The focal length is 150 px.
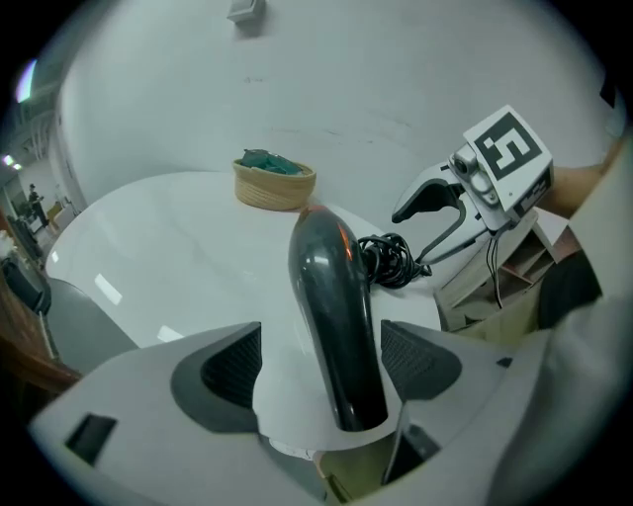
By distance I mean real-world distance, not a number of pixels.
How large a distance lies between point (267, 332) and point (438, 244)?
0.737 ft

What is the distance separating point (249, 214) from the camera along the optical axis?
29.9 centimetres

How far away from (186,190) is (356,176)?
524 millimetres

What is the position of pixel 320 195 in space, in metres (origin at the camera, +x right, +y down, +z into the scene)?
(0.011, -0.190, 0.484)

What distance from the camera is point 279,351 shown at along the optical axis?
0.455 ft

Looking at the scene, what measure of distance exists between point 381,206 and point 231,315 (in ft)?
1.679

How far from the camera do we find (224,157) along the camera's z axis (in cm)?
43.1

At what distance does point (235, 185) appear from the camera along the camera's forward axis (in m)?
0.332

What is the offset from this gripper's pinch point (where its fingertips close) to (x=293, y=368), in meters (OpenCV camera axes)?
(-0.033, 0.067, 0.019)

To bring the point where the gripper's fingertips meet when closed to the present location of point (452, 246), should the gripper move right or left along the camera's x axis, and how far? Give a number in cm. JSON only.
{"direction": "right", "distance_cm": 14.5}

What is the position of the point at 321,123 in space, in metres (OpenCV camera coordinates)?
(0.012, -0.370, 0.350)

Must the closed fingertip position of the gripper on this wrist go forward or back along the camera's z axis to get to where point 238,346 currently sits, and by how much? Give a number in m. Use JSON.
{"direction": "back", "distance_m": 0.057}

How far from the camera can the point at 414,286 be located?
0.239 metres

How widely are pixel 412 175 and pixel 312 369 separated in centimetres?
55.1

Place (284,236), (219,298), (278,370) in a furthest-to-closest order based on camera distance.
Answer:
(284,236) > (219,298) > (278,370)

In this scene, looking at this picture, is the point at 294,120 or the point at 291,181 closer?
the point at 291,181

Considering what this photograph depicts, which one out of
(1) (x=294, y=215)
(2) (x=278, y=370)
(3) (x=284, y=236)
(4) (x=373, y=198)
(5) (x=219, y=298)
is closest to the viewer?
(2) (x=278, y=370)

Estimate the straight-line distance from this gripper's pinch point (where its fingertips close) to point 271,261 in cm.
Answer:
14.3

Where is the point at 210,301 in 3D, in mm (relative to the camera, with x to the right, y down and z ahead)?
(-135, 64, 158)

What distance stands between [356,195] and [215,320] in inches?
19.29

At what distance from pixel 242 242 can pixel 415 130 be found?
0.540 metres

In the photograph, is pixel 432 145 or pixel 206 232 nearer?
pixel 206 232

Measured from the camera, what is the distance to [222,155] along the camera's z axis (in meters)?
0.426

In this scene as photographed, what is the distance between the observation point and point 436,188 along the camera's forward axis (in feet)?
0.532

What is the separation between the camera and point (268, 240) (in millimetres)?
255

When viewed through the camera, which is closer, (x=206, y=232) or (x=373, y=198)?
(x=206, y=232)

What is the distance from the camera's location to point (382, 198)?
0.463 m
